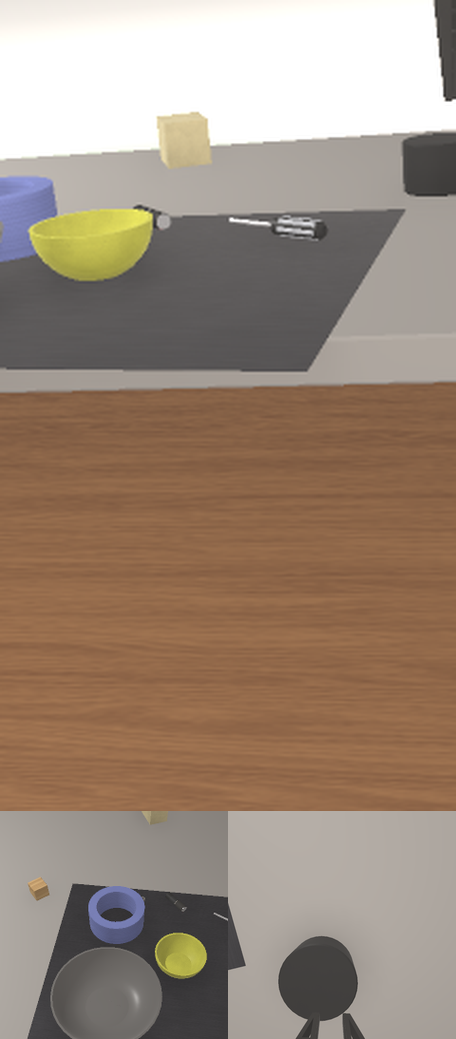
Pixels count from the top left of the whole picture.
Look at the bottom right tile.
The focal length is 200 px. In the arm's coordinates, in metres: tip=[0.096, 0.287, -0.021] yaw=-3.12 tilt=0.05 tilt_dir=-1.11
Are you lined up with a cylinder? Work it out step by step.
Cylinder: pixel (318, 979)
Where the gripper would land: (332, 995)
Error right in the picture ~ -0.011 m
Error up in the picture ~ 0.012 m
Picture right, in the arm's axes = (cos(yaw), sin(yaw)) = (cos(-3.12), sin(-3.12)) = (-1.000, -0.022)
Picture up, in the arm's axes = (-sin(yaw), cos(yaw)) = (0.022, -1.000)
Move = error right * picture right + error up * picture up = -0.011 * (-1.000, -0.022) + 0.012 * (0.022, -1.000) = (0.011, -0.012) m
Target = tip + move = (0.096, 0.287) + (0.011, -0.012) = (0.107, 0.275) m
Distance to move = sqrt(0.011**2 + (-0.012)**2) = 0.016 m
Lined up (within 0.02 m)? 0.016 < 0.02, so yes
